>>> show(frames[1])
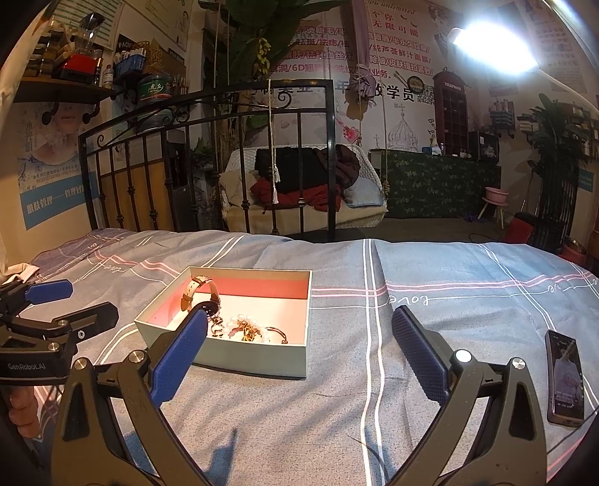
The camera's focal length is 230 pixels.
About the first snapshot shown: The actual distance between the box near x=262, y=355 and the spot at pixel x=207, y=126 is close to 2.50 m.
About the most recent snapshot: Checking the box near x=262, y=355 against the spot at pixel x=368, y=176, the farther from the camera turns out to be the spot at pixel x=368, y=176.
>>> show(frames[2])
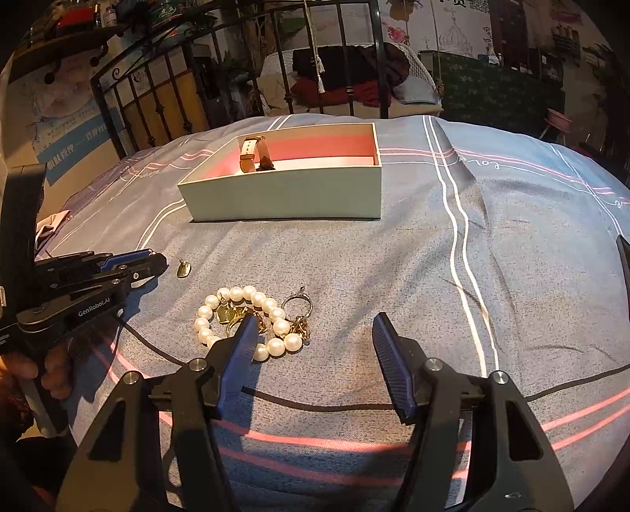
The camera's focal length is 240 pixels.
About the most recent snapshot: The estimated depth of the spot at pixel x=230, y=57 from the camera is 1.57 m.
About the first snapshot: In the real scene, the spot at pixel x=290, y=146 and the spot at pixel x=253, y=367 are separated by 1.85 m, point to point.
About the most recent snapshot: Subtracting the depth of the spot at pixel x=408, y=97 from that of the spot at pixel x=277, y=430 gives -1.03 m.
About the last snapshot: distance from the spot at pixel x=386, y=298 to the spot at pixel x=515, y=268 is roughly 0.11 m
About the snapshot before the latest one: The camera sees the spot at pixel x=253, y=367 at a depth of 0.20 m.
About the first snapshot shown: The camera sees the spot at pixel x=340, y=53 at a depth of 2.02 m.
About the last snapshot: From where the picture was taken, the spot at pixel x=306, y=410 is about 0.09 m away.
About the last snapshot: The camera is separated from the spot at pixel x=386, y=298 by 0.14 m.
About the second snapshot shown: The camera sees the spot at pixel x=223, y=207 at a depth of 0.22 m.
